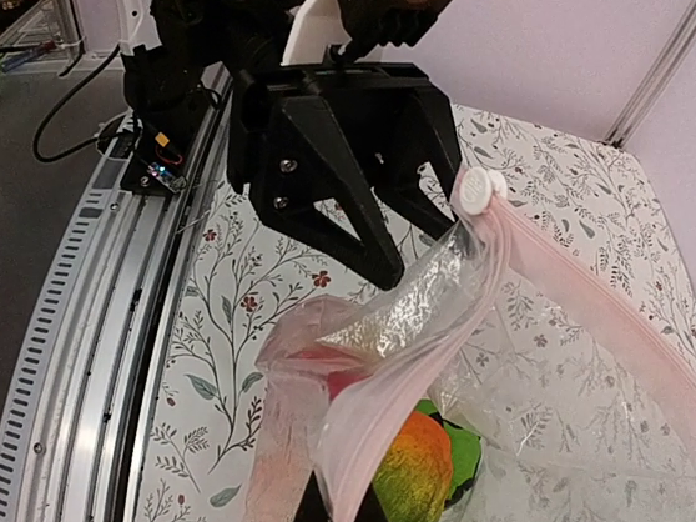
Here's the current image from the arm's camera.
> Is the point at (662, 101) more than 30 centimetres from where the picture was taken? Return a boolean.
true
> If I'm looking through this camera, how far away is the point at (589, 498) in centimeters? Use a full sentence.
The point at (589, 498) appears at a camera distance of 33.9 centimetres.
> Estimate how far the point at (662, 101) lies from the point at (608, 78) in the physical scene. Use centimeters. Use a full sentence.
The 3D distance between the point at (608, 78) and the point at (662, 101) comes to 11.5 centimetres.
